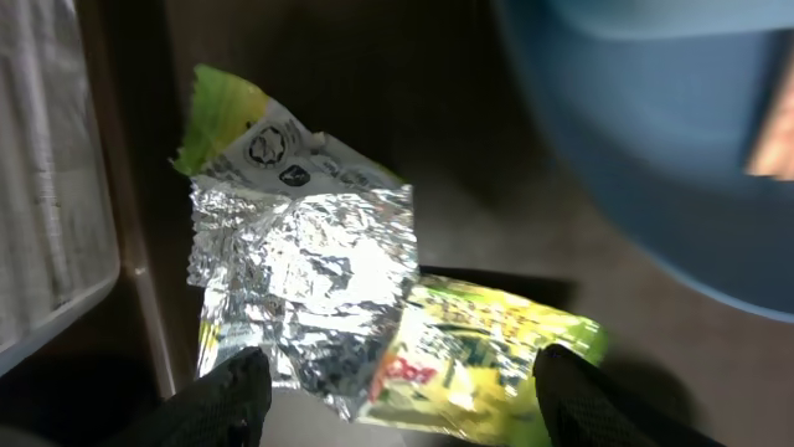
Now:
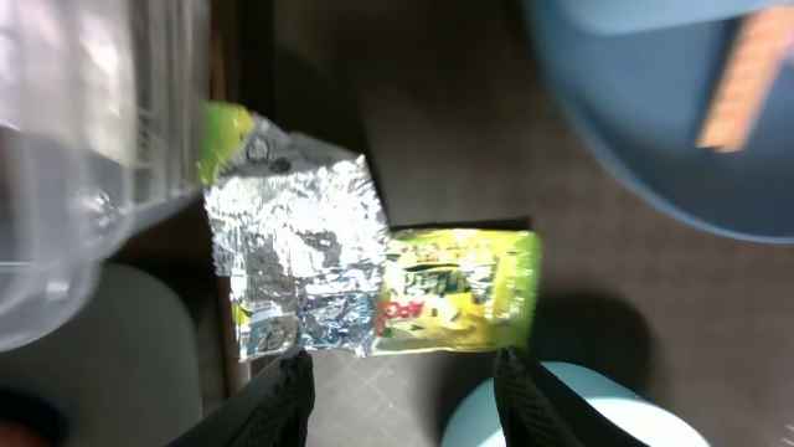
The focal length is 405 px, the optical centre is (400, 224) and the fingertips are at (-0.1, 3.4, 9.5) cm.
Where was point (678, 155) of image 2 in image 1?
[720, 185]
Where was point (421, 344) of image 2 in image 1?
[420, 419]
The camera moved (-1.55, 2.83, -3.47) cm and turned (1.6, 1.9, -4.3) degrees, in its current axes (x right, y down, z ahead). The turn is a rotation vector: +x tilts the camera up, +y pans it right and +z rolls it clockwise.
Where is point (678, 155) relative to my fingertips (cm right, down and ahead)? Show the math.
In image 1: (720, 185)
Lens distortion: small
Without the rotation = (720, 185) rotated by (-1.6, -1.9, 4.3) degrees = (700, 220)
Shift in y = 220 - 155 = 65 px
Pixels from centre = 220 - 224 = -4 px
Depth = (focal length × move down - pixels from centre × move ahead) / shift = (405 × 2.83 - (-4) × (-3.47)) / 65 = (1146.15 - 13.88) / 65 = 1132.27 / 65 = 17.4 cm
Right of the camera ≈ 12.1 cm
Down from the camera ≈ -3.0 cm
Offset = (right, down, depth) - fingertips = (12.1, -3.0, 17.4) - (-0.1, 3.4, 9.5) = (12.2, -6.4, 7.9) cm
Between the fingers? no
